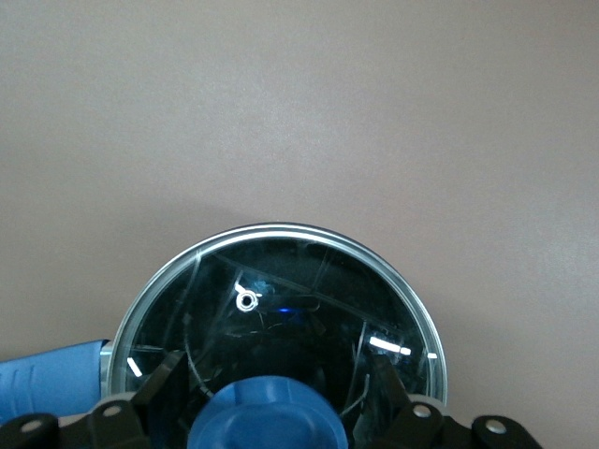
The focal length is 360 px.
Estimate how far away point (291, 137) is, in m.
0.261
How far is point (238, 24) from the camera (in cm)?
25.6
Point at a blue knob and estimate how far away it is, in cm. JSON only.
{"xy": [270, 411], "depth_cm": 13.5}
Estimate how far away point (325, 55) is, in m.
0.258
